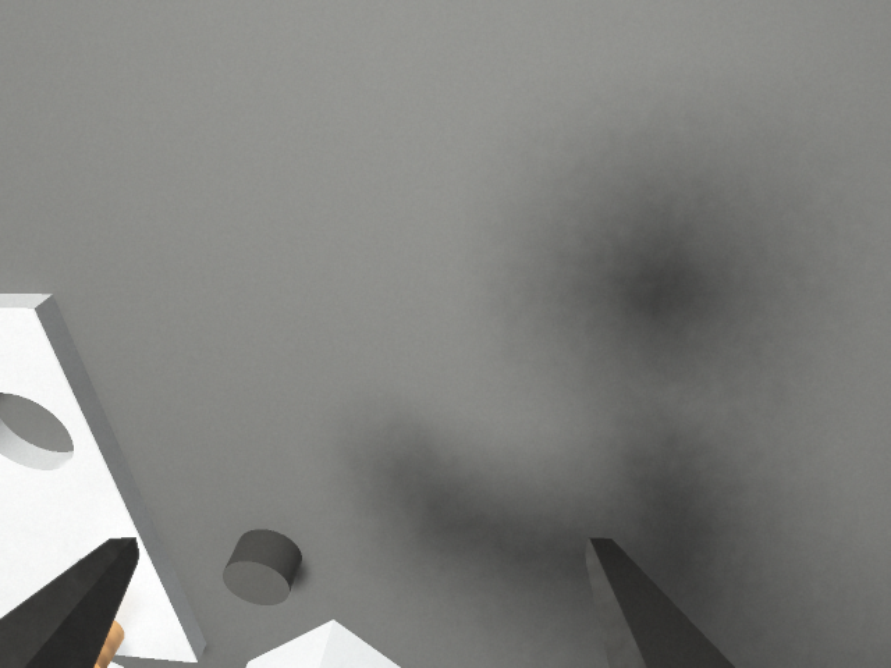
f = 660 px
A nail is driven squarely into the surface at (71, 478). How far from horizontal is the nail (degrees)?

90 degrees

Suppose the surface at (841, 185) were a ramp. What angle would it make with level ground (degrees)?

0 degrees

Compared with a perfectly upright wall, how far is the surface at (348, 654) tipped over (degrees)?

0 degrees

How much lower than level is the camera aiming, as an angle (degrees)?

56 degrees

